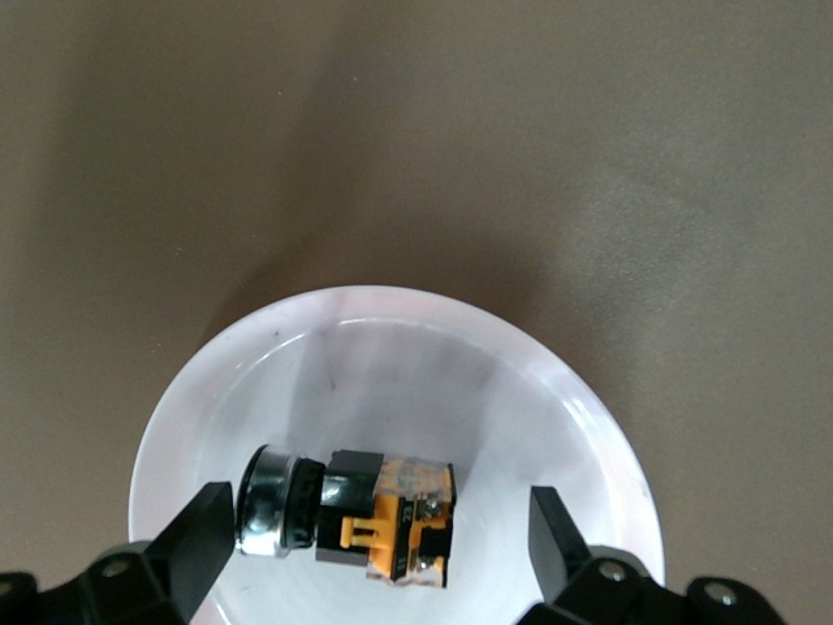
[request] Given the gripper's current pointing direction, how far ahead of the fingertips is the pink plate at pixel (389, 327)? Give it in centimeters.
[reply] 1.9 centimeters
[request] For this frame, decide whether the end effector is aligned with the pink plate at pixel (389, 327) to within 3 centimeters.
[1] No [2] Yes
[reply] [1]
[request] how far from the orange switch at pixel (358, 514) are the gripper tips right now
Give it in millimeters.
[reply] 16 millimeters
